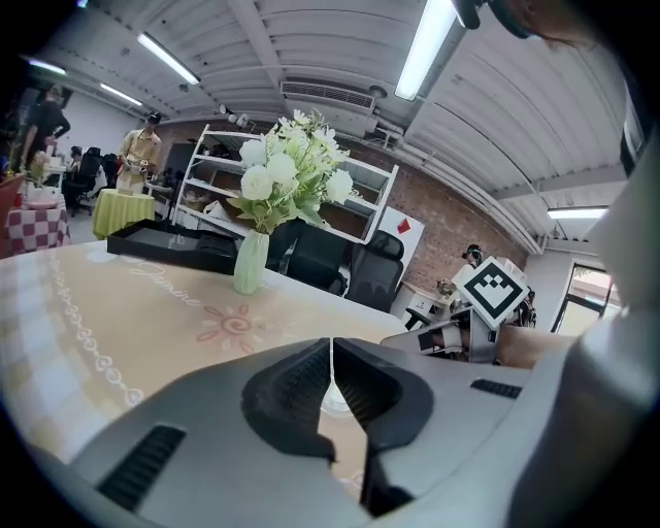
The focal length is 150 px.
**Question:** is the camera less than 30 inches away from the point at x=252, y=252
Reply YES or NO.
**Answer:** YES

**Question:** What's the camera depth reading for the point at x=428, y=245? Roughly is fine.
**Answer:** ~89 inches

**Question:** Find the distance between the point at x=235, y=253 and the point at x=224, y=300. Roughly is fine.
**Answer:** ~8 inches

